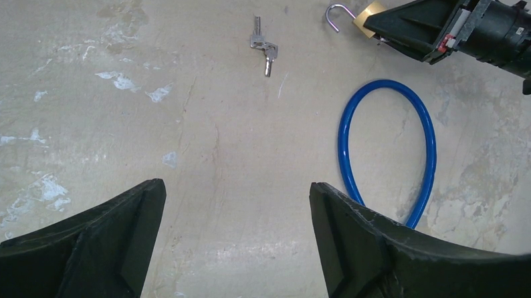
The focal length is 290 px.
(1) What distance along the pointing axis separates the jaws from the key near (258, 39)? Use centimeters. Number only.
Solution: 23.9
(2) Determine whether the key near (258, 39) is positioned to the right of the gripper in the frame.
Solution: yep
